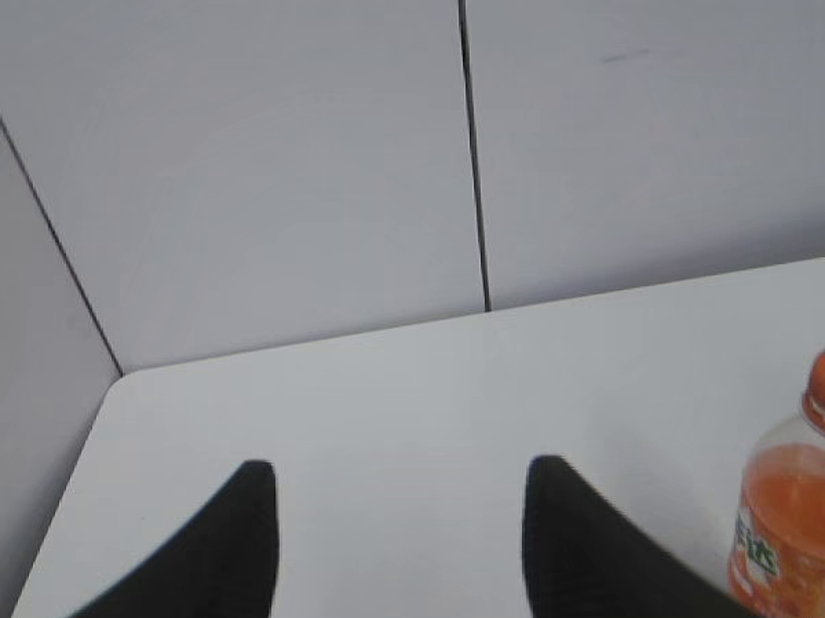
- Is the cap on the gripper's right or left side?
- The cap? right.
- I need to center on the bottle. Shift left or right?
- My answer: right.
